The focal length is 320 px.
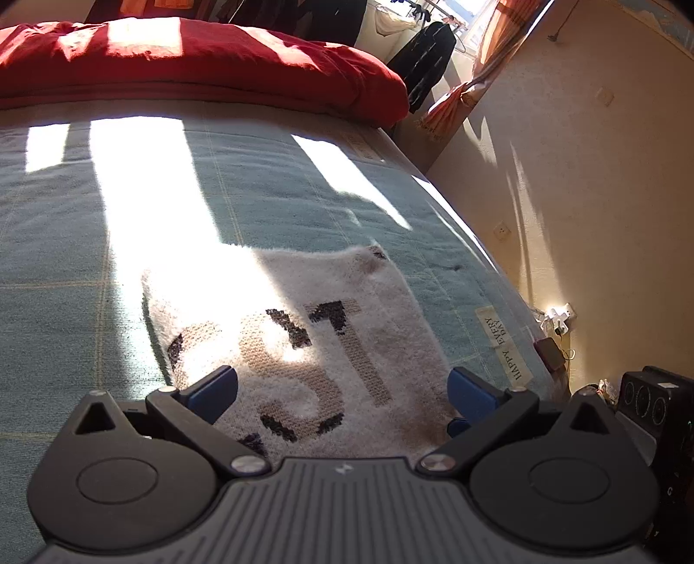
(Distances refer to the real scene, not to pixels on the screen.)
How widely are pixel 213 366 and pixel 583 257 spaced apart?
1.640 m

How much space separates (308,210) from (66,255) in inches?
13.37

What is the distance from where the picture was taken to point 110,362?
0.706ft

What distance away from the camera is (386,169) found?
74.9cm

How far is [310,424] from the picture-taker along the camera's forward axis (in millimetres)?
199

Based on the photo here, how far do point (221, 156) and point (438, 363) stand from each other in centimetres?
44.9

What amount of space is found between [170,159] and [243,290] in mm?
321

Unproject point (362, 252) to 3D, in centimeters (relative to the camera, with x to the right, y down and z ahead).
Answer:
(2.0, -4.2, 33.9)

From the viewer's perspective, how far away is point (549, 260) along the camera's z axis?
4.586ft

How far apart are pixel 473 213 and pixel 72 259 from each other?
6.116 ft

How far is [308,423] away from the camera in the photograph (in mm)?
199

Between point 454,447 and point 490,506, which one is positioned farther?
point 454,447

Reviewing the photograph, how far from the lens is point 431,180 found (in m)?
1.962

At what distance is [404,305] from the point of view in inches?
12.14

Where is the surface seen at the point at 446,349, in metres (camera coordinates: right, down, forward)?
(0.141, 0.078, 0.422)

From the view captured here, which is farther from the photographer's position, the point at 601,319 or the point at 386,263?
the point at 601,319

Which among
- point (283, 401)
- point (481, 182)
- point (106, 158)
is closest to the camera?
point (283, 401)

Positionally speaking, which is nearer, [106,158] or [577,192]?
[106,158]

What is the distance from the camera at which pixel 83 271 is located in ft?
0.808

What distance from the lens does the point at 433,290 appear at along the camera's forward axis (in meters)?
0.497

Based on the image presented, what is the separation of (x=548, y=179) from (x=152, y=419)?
1781mm

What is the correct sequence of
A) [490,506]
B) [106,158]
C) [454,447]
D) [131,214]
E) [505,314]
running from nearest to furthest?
1. [490,506]
2. [454,447]
3. [131,214]
4. [106,158]
5. [505,314]

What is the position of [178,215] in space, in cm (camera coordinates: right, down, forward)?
(-20.3, -9.4, 35.3)
